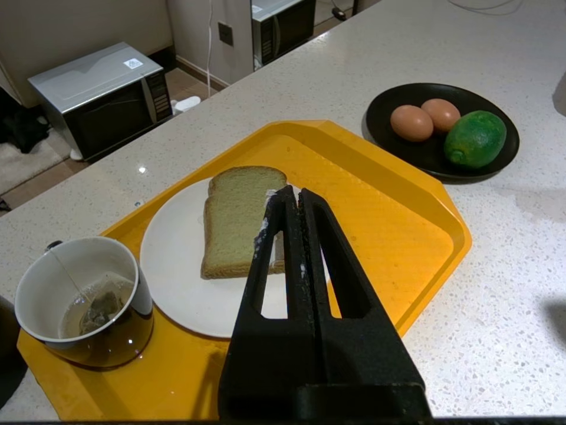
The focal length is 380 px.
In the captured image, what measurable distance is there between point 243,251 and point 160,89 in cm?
165.7

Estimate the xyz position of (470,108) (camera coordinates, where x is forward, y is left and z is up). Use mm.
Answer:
(591, -279, 155)

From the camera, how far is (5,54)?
154.2 centimetres

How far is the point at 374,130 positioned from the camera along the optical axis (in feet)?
1.787

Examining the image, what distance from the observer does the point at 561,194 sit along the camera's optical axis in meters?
0.501

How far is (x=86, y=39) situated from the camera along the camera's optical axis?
1.760 metres

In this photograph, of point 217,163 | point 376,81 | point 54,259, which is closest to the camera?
point 54,259

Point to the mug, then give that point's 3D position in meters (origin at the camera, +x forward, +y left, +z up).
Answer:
(84,307), at (0.341, 0.183, -0.088)

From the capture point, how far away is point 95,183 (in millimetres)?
493

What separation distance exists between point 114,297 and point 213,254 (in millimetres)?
102

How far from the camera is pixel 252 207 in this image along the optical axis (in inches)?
17.02

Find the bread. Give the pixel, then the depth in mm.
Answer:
(234,219), 423 mm

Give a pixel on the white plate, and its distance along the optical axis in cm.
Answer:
(178,283), 38.7 cm

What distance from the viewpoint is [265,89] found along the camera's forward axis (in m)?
0.634

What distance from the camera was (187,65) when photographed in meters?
2.268

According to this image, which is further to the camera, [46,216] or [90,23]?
[90,23]

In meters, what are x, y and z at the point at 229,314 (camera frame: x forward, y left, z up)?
(0.367, 0.052, -0.099)

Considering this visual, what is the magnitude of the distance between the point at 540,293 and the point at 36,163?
6.555ft

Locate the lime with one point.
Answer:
[474,139]

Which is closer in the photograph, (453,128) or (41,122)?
(453,128)

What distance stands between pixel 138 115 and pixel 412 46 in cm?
143.5
